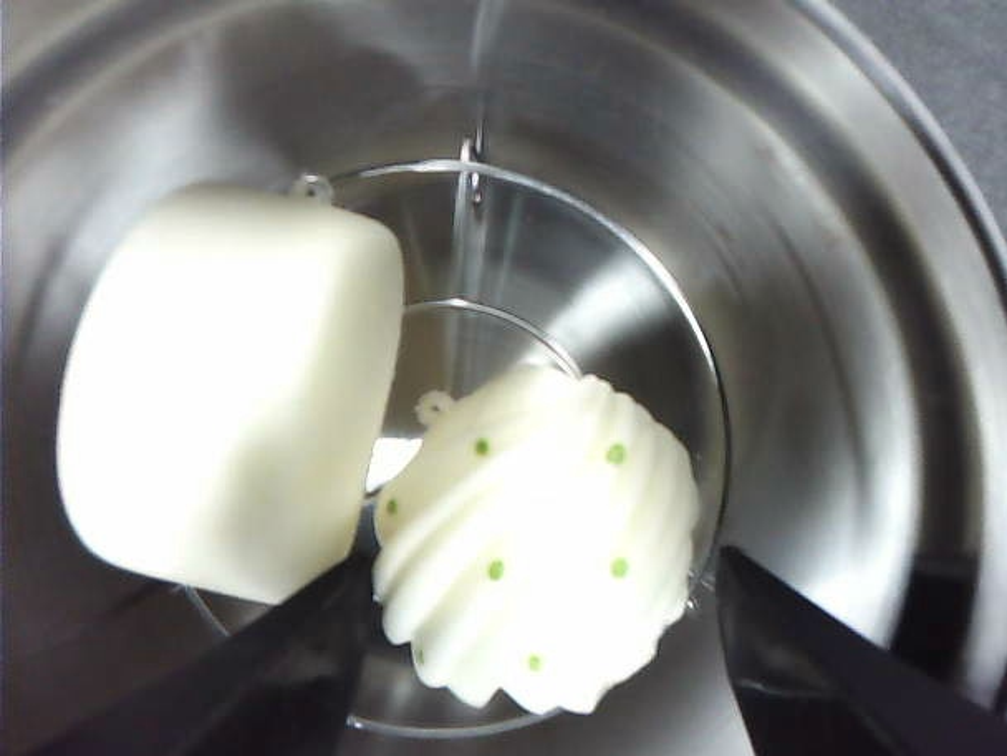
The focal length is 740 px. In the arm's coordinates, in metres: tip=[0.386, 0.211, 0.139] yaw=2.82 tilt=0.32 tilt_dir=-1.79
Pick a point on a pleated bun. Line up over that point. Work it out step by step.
Pleated bun: at (539, 581)
Going straight down, the gripper lands at: (549, 575)
Offset right in the picture ≈ -0.001 m
Offset up in the picture ≈ 0.004 m
Picture right, in the arm's axes = (cos(yaw), sin(yaw)) = (cos(2.82), sin(2.82)) = (-0.949, 0.316)
Picture up, in the arm's axes = (-sin(yaw), cos(yaw)) = (-0.316, -0.949)
Move = offset right · picture right + offset up · picture up = -0.001 · (-0.949, 0.316) + 0.004 · (-0.316, -0.949) = (0.000, -0.004) m
Target = tip + move = (0.386, 0.211) + (0.000, -0.004) = (0.386, 0.207) m
Distance to move = √(0.000² + (-0.004)²) = 0.004 m
Lined up before the move (within 0.02 m)? 0.004 < 0.02, so yes
